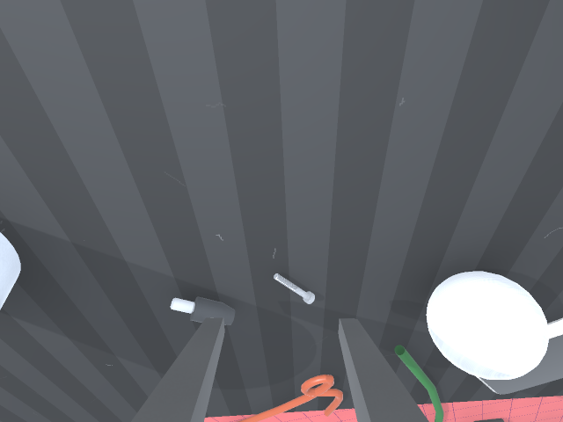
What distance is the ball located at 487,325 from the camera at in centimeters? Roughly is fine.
Around 12cm.
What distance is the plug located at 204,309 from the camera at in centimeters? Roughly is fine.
Around 15cm.
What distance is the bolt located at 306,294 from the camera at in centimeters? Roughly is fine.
Around 15cm.
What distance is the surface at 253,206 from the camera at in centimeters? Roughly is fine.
Around 12cm.
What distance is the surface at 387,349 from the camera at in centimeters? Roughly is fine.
Around 20cm.
